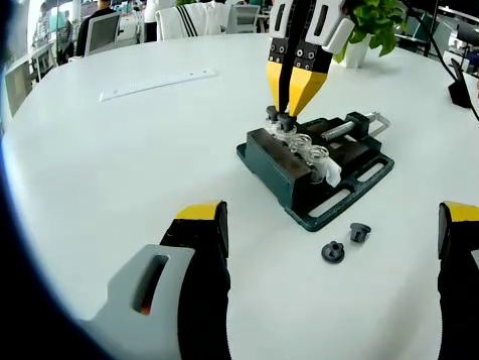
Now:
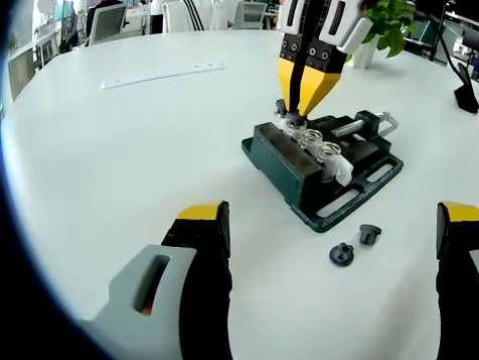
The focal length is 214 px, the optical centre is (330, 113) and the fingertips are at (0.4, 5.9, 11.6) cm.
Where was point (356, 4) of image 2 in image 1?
[338, 7]
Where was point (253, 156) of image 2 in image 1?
[247, 161]
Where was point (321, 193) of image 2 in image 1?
[312, 194]
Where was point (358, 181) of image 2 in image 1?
[349, 181]
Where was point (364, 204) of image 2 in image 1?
[355, 203]
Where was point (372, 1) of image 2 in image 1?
[352, 4]
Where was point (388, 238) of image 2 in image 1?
[379, 236]
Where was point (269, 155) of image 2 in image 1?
[262, 160]
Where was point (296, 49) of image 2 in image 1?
[283, 52]
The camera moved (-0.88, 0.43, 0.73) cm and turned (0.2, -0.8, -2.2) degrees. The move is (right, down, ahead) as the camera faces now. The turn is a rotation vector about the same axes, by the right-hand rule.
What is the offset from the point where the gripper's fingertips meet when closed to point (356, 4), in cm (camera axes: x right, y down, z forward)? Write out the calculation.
Match in image 1: (338, 7)
Lens distortion: too large to triangulate
Depth by eye ≈ 13.4 cm
Right of the camera ≈ 1.8 cm
Down from the camera ≈ -7.5 cm
From the fingertips = (right, down, depth) - fingertips = (1.8, -7.5, 13.4) - (0.4, 5.9, 11.6) = (1.4, -13.4, 1.8) cm
Between the fingers? no
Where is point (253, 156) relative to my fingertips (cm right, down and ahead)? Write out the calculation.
Match in image 1: (247, 161)
Lens distortion: small
With the camera's turn undone = (247, 161) rotated by (-0.2, 0.8, 2.2) degrees = (249, 158)
Disparity in x = 249 - 253 = -4 px, too small to triangulate
Depth by eye ≈ 20.8 cm
Right of the camera ≈ -8.0 cm
Down from the camera ≈ 4.5 cm
From the fingertips = (right, down, depth) - fingertips = (-8.0, 4.5, 20.8) - (0.4, 5.9, 11.6) = (-8.4, -1.4, 9.2) cm
Between the fingers? no
